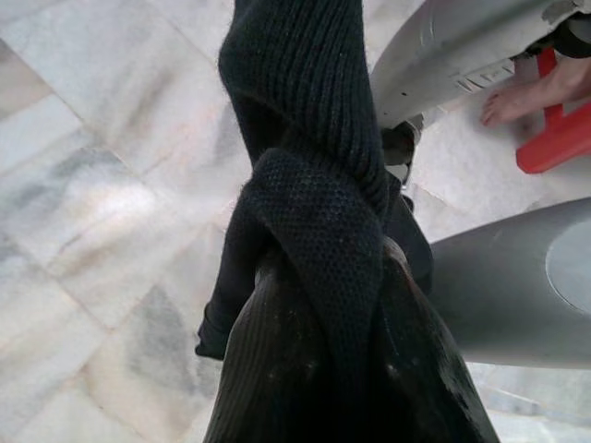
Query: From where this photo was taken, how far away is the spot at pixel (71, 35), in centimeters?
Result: About 90.3 centimeters
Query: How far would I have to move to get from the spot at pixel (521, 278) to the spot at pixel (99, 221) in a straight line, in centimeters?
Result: About 82.5 centimeters
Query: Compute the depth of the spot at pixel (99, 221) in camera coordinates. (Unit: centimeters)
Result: About 80.9 centimeters
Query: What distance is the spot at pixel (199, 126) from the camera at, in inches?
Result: About 34.3 inches
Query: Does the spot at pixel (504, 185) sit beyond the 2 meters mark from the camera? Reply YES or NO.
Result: NO
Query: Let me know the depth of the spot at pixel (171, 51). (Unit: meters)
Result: About 0.909 meters
